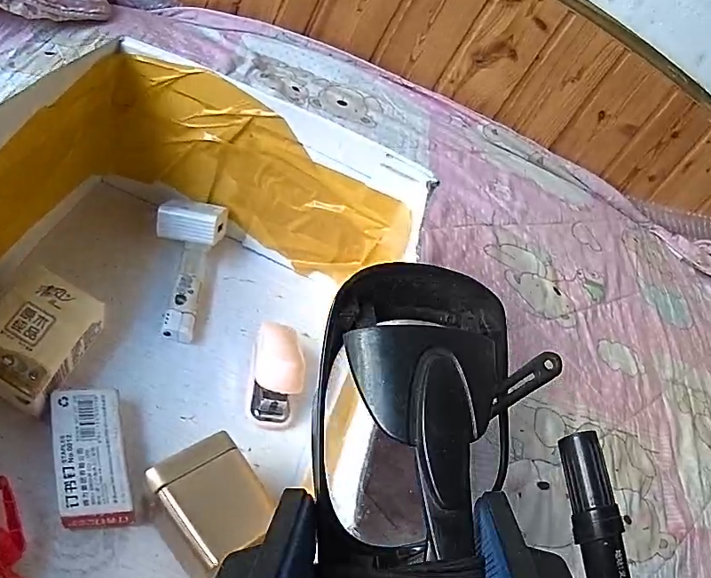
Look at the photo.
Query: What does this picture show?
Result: A black gripper hangs over a bed with a pink patterned cover, beside an open white box lined with yellow tape that holds a few small items.
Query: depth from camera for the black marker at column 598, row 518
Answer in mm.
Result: 137
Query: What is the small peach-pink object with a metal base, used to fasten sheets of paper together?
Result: Stapler
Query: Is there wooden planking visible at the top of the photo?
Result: Yes, there is.
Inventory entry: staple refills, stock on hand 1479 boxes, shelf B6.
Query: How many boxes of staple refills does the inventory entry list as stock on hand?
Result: The entry lists 1479 boxes on hand.
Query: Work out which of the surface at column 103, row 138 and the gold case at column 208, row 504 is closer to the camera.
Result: gold case at column 208, row 504
